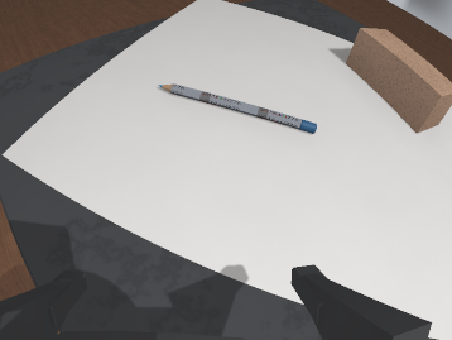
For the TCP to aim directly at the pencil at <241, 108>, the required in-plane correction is 3.9 cm to the right and 8.8 cm up.
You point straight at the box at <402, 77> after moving 21.9 cm to the right and 13.0 cm up.
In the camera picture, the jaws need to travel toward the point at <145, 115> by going up.
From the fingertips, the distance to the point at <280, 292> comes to 6.9 cm.
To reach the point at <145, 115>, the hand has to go left.
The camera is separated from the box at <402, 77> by 27.5 cm.
